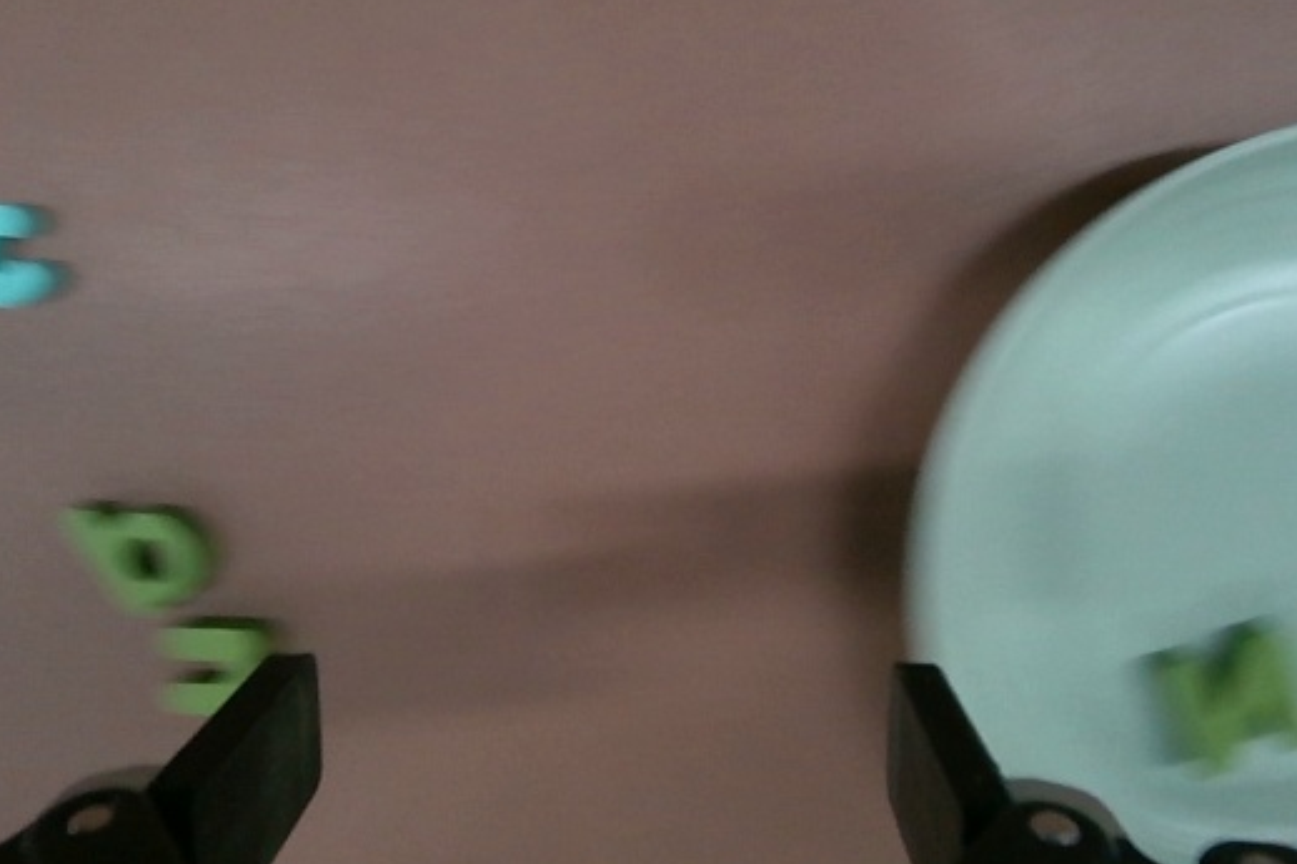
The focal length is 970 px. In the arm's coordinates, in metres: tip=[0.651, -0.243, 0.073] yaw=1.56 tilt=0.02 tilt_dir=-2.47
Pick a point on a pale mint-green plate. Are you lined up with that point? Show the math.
Pale mint-green plate: at (1195, 442)
Spot straight below the gripper: (630, 570)
Error right in the image ≈ 0.137 m
Error up in the image ≈ 0.030 m
Image right, in the arm's axes = (cos(yaw), sin(yaw)) = (cos(1.56), sin(1.56)) = (0.011, 1.000)
Image up, in the arm's axes = (-sin(yaw), cos(yaw)) = (-1.000, 0.011)
Move = error right × image right + error up × image up = 0.137 × (0.011, 1.000) + 0.030 × (-1.000, 0.011) = (-0.028, 0.137) m
Target = tip + move = (0.651, -0.243) + (-0.028, 0.137) = (0.623, -0.106) m
Length of the move = √((-0.028)² + 0.137²) = 0.140 m
Lined up (within 0.02 m)? 0.140 ≥ 0.02, so no
